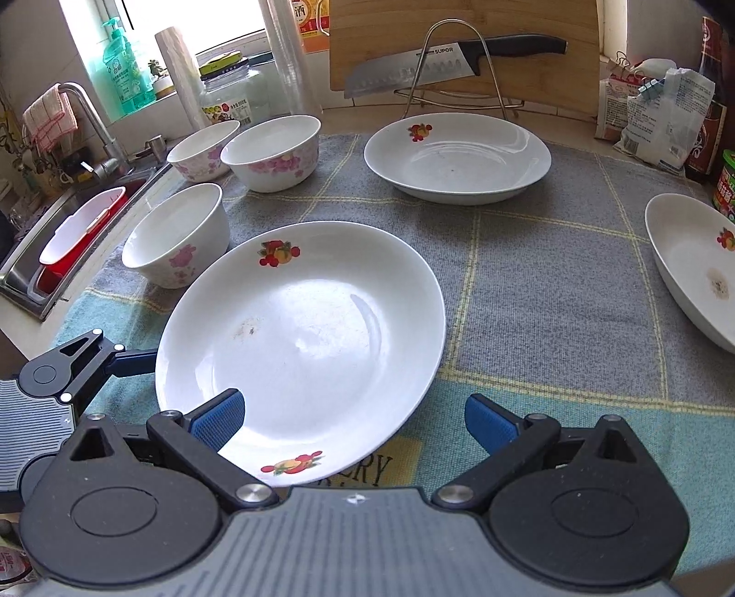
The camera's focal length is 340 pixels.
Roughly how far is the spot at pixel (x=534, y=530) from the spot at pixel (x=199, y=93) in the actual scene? Approximately 67.8 centimetres.
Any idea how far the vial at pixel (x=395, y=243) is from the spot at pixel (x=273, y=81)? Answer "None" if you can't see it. None
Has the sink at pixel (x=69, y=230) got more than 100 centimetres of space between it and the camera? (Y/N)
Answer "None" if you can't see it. N.
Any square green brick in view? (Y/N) N.
